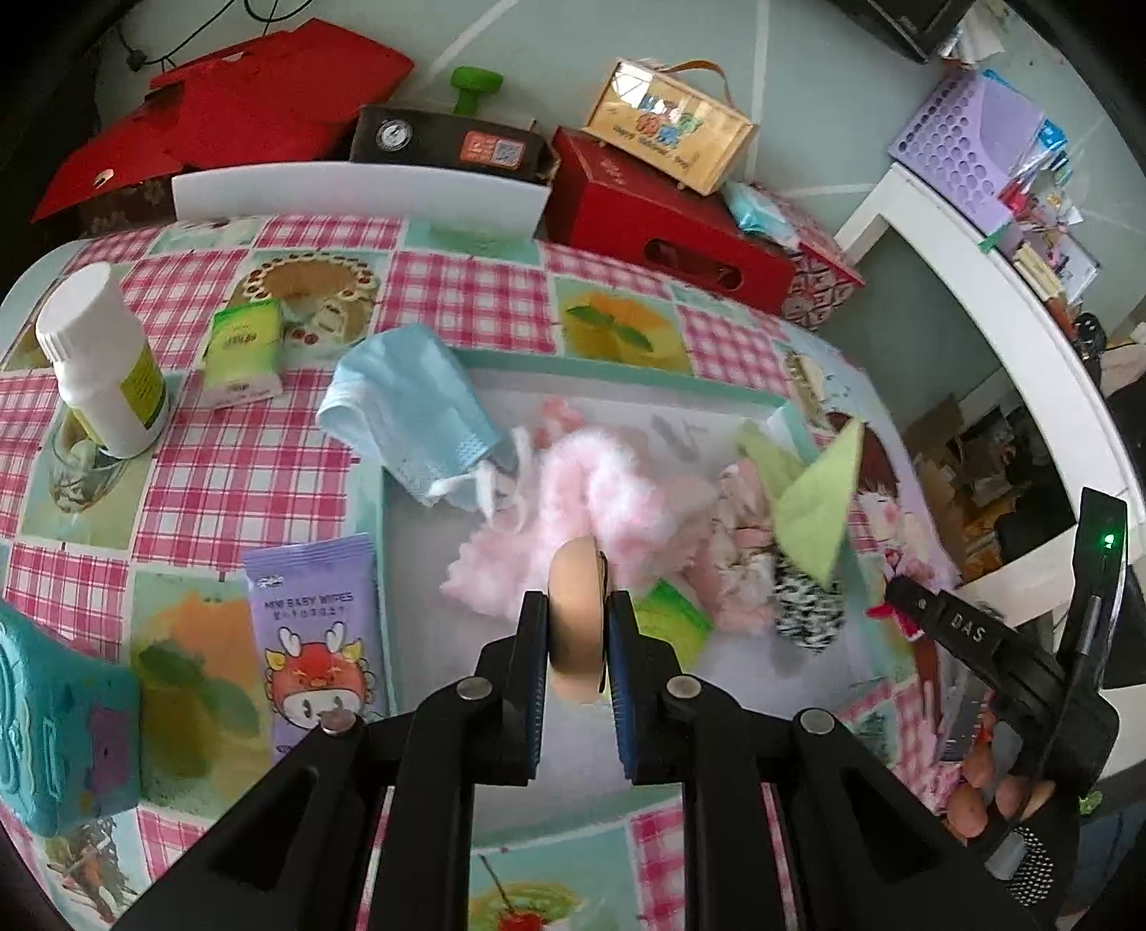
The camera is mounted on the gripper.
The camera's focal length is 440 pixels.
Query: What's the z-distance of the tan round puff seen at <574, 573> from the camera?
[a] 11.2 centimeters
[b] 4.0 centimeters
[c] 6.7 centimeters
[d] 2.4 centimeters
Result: a
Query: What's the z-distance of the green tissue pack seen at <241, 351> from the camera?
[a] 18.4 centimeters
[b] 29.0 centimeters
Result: a
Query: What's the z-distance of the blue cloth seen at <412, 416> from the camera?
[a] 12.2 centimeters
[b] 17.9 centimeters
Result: b
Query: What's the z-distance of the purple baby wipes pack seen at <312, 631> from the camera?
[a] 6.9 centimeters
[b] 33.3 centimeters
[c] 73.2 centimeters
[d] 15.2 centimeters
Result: d
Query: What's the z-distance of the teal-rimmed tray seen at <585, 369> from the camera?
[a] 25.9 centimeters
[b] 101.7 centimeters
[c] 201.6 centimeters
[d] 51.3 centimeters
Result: a
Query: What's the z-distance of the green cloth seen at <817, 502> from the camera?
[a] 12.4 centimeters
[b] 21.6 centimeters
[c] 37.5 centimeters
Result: b
